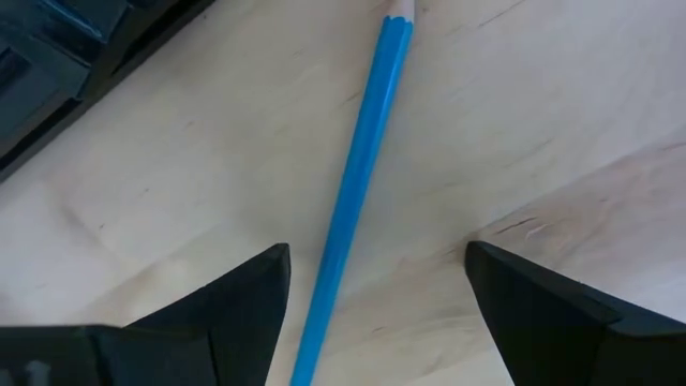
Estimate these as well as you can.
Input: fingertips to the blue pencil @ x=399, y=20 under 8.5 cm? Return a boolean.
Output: true
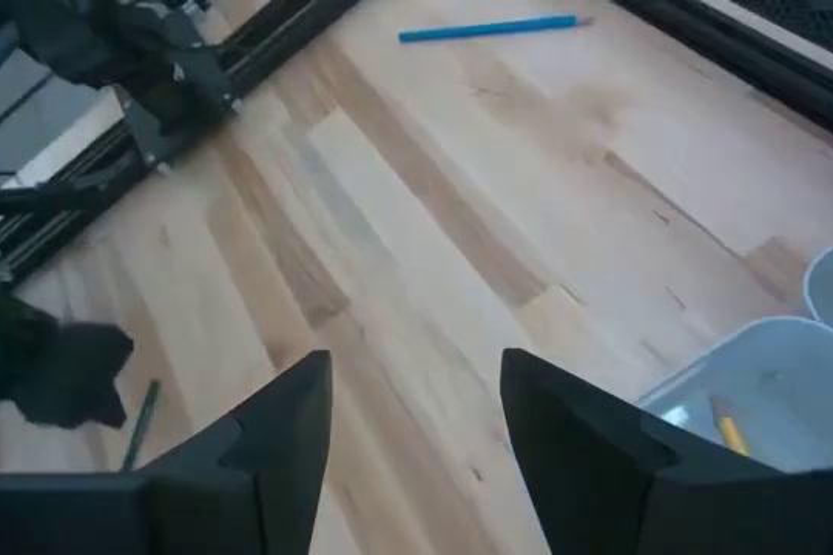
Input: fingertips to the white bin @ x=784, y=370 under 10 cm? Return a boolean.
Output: false
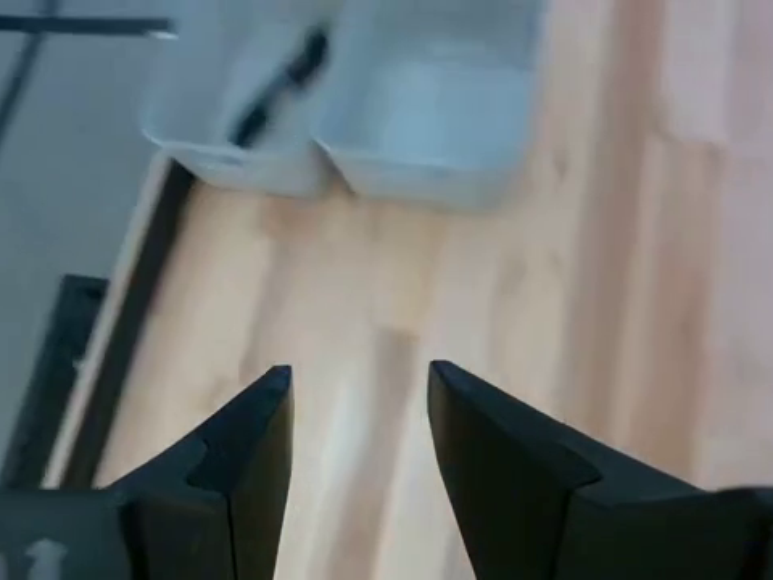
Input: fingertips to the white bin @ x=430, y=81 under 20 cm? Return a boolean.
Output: false
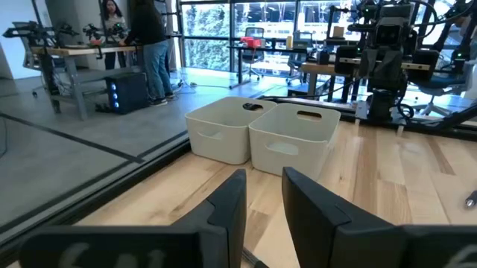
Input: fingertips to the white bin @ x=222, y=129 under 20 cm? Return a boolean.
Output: false
